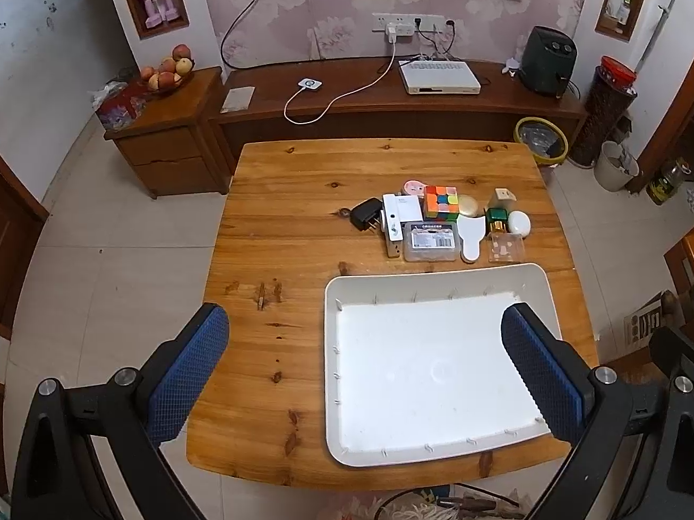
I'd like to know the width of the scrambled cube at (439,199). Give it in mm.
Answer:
58 mm
